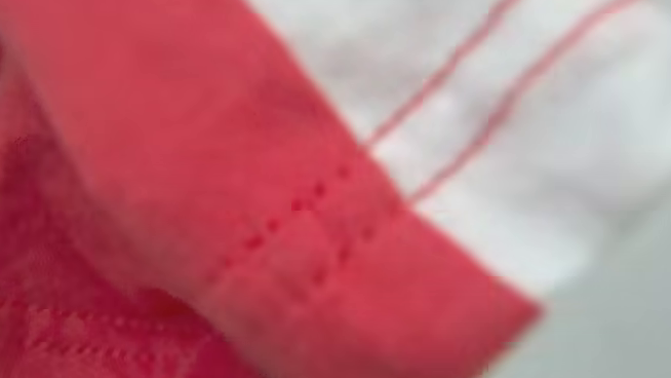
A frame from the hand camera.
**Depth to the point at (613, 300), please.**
Approx. 23.4 inches

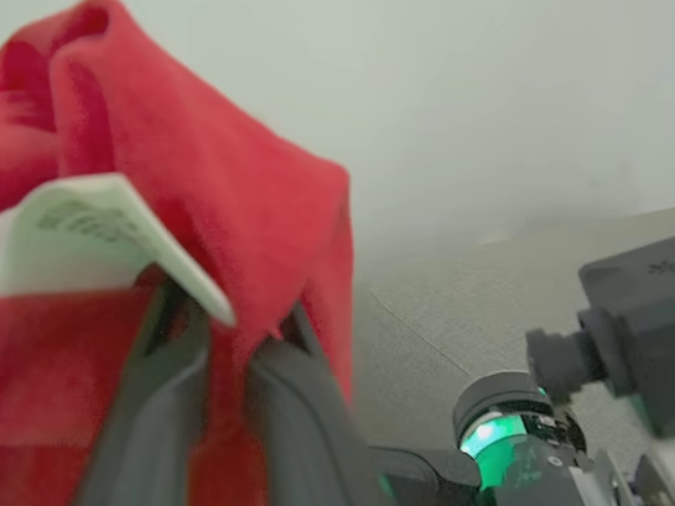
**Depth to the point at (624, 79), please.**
Approx. 47.5 inches

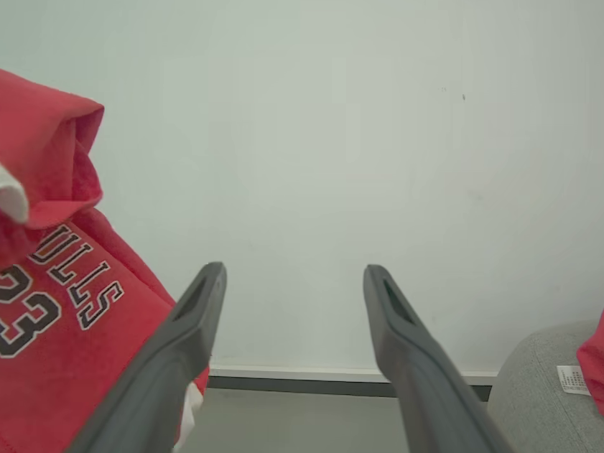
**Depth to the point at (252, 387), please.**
Approx. 32.8 inches

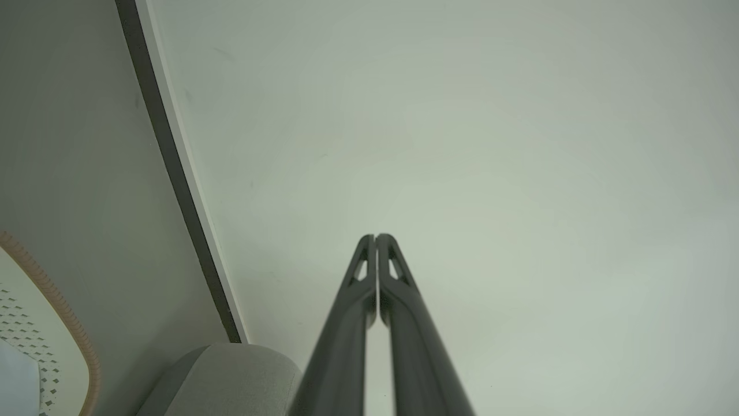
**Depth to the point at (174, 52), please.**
Approx. 21.2 inches

